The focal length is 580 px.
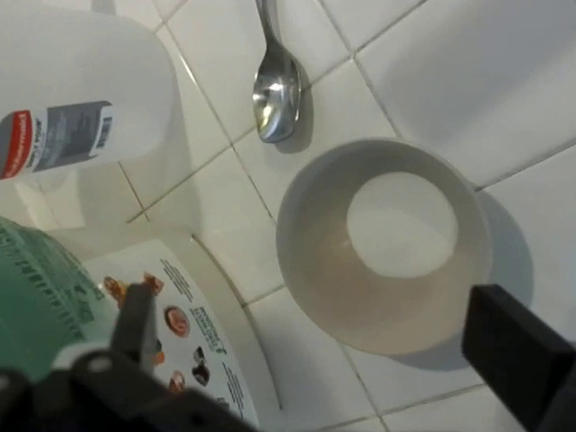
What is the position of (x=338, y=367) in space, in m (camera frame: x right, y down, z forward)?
(0.037, 0.112, 0.436)

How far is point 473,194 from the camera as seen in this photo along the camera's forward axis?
1.159 ft

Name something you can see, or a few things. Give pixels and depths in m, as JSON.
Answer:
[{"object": "metal spoon", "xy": [278, 91], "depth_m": 0.396}]

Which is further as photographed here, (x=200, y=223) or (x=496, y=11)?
(x=200, y=223)

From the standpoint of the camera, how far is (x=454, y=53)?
359mm

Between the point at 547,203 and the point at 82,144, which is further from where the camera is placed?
the point at 82,144

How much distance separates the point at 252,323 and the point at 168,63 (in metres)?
0.217

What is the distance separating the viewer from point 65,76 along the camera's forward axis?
35.7 centimetres

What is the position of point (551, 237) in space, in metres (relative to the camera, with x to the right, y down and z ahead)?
(0.147, 0.012, 0.354)

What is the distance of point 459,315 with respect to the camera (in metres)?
0.377

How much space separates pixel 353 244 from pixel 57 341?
0.684 ft

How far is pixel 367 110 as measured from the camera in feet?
1.275

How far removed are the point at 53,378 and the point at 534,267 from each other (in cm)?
31.2

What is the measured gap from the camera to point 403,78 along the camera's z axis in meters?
0.375

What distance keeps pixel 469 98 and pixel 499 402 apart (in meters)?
0.190

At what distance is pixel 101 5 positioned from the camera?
478mm

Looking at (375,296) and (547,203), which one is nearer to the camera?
(547,203)

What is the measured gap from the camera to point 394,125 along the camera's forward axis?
383 millimetres
